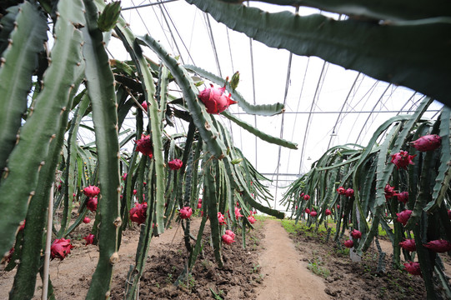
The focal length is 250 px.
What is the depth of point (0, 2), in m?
0.76
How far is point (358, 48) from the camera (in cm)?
47.2
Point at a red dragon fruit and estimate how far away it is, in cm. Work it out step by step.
Position in the image: (215, 99)
Endpoints: (199, 93), (234, 103)
Apparent size = √((234 − 199)² + (103 − 93)²) = 36 px
True size ≈ 11.5 cm
Depth = focal length × true size ÷ apparent size = 250 × 11.5 ÷ 36 = 79.9 cm
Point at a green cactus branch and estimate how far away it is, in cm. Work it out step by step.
Position in the image: (189, 98)
Endpoints: (147, 35), (223, 156)
Apparent size = √((223 − 147)² + (156 − 35)²) = 143 px
True size ≈ 44.1 cm
Depth = focal length × true size ÷ apparent size = 250 × 44.1 ÷ 143 = 77.1 cm
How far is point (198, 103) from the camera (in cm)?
78.7
